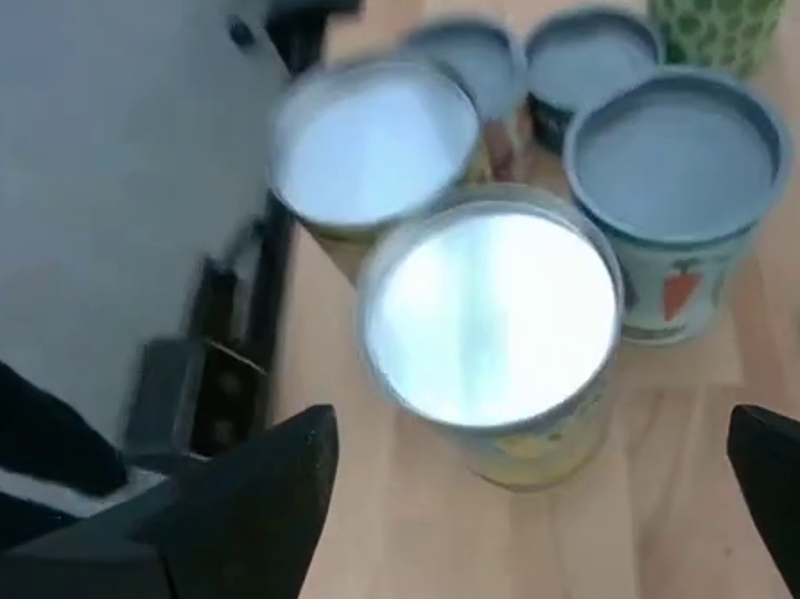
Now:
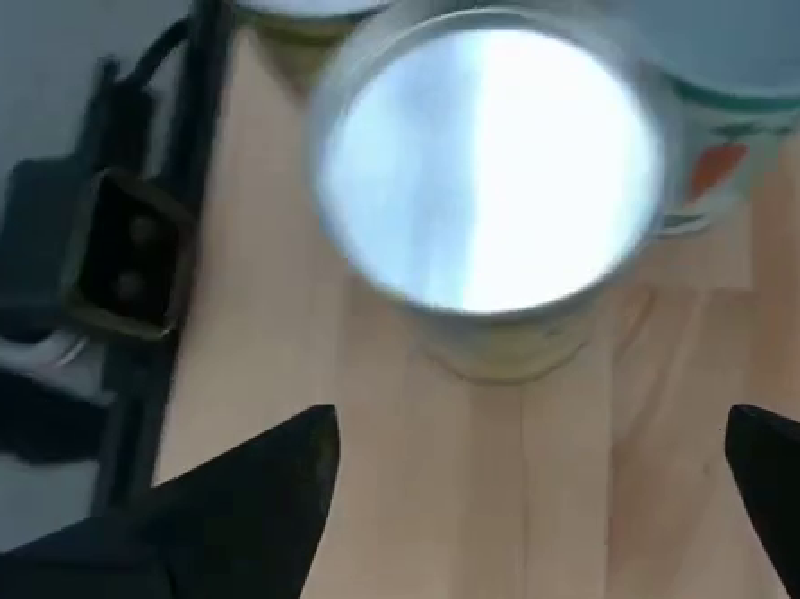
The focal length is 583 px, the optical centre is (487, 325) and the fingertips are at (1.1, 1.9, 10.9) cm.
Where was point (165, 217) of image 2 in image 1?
[248, 372]
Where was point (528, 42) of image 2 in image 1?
[515, 222]
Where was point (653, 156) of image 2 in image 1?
[614, 286]
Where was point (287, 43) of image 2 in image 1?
[341, 245]
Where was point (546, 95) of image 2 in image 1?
[531, 257]
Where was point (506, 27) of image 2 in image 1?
[499, 213]
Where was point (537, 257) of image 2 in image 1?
[538, 375]
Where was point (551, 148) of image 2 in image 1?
[539, 294]
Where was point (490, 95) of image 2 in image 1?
[491, 262]
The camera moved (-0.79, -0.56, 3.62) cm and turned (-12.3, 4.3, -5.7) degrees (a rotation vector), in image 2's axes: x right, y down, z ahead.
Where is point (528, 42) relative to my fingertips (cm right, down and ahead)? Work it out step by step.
In image 1: (515, 222)
Lens distortion: small
Corrected for the turn = (515, 222) rotated by (12.3, -4.3, 5.7) degrees = (489, 87)
Disparity in y = 87 - 42 = 45 px
Pixels from centre = 87 - 325 = -238 px
Depth = (focal length * move down - pixels from centre * move ahead) / disparity = (583 * (-0.56) - (-238) * 3.62) / 45 = (-326.48 - (-861.56)) / 45 = 535.08 / 45 = 11.9 cm
Right of the camera = (x - centre x) * depth / focal length = (528 - 487) * 11.9 / 583 = 0.8 cm
Down from the camera = (y - centre y) * depth / focal length = (42 - 325) * 11.9 / 583 = -5.8 cm
From the fingertips = (right, down, depth) - fingertips = (0.8, -5.8, 11.9) - (1.1, 1.9, 10.9) = (-0.3, -7.7, 1.0) cm
Between the fingers? no
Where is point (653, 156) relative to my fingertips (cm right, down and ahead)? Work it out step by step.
In image 1: (614, 286)
Lens distortion: small
Corrected for the turn = (614, 286) rotated by (12.3, -4.3, 5.7) degrees = (582, 169)
Disparity in x = 582 - 653 = -71 px
Pixels from centre = 582 - 487 = 95 px
Depth = (focal length * move right - pixels from centre * move ahead) / disparity = (583 * (-0.79) - 95 * 3.62) / (-71) = (-460.57 - 343.9) / (-71) = -804.47 / (-71) = 11.3 cm
Right of the camera = (x - centre x) * depth / focal length = (653 - 487) * 11.3 / 583 = 3.2 cm
Down from the camera = (y - centre y) * depth / focal length = (156 - 325) * 11.3 / 583 = -3.3 cm
From the fingertips = (right, down, depth) - fingertips = (3.2, -3.3, 11.3) - (1.1, 1.9, 10.9) = (2.1, -5.2, 0.4) cm
Between the fingers? no
